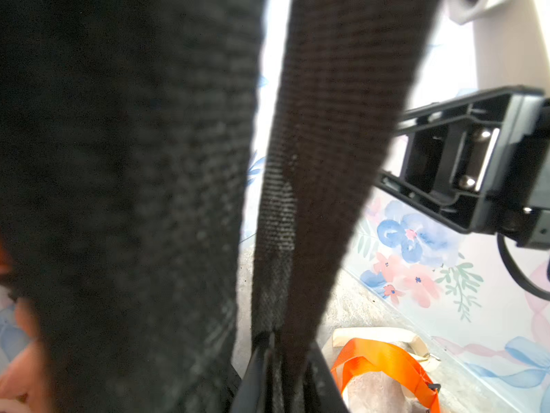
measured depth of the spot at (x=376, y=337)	407mm.
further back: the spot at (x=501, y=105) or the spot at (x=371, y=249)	The spot at (x=371, y=249).
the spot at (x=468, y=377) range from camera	398mm.
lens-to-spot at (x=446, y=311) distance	463mm.
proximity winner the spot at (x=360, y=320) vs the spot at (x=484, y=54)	The spot at (x=484, y=54).
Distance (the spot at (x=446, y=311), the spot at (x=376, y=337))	185mm.
